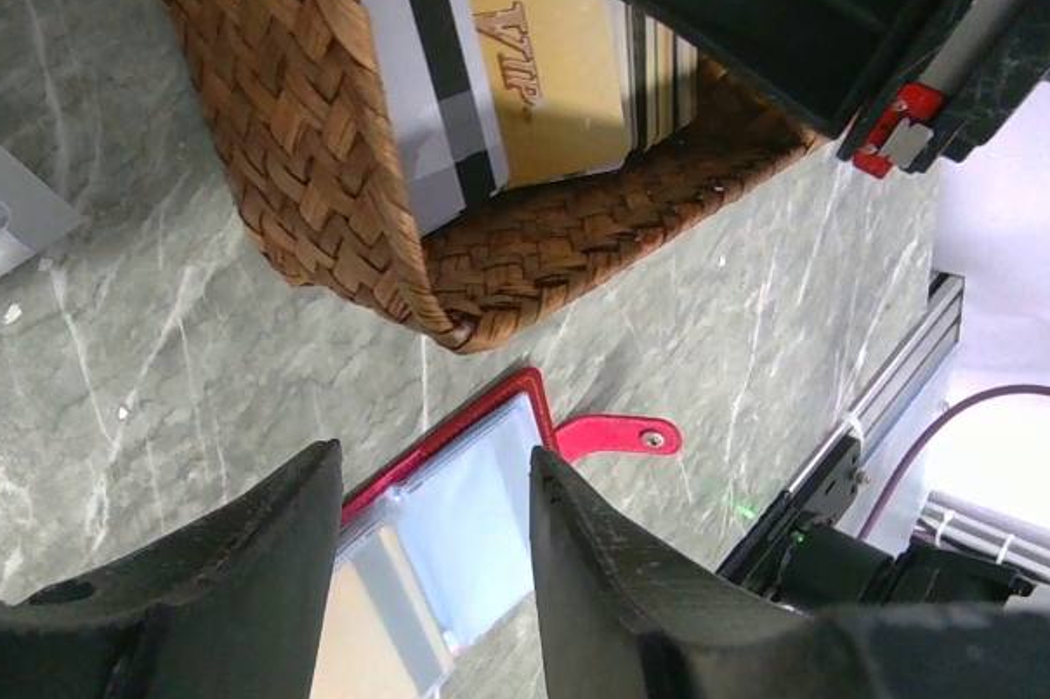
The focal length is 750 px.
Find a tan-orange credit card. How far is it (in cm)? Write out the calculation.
Location: (545, 39)
Edge pixels: (488, 69), (612, 44)
Size in the image = √((612 - 488)² + (69 - 44)²) = 126 px
Physical size ≈ 3.7 cm
Distance = focal length · physical size / size in the image = 750 · 3.7 / 126 = 22.0 cm
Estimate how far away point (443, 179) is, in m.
0.22
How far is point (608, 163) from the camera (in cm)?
23.2
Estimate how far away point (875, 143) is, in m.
0.15
